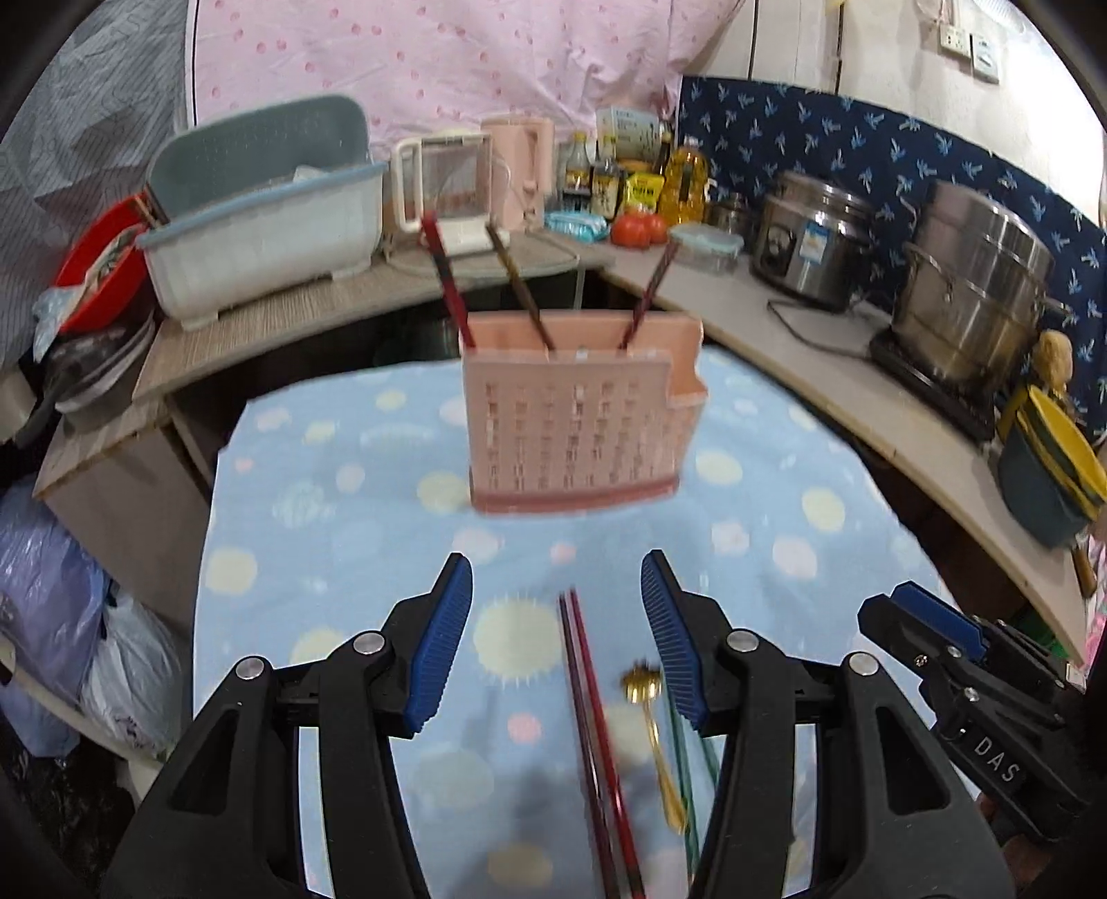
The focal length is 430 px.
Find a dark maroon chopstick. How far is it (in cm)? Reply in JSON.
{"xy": [593, 775], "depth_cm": 19.9}
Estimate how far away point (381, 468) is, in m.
0.38
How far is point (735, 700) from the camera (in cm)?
6.3
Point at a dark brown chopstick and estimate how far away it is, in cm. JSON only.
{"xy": [520, 288], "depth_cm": 28.9}
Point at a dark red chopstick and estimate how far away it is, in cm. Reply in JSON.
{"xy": [455, 304], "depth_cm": 22.4}
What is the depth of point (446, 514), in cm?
34.2
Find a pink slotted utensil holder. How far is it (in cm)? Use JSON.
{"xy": [582, 426], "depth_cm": 30.1}
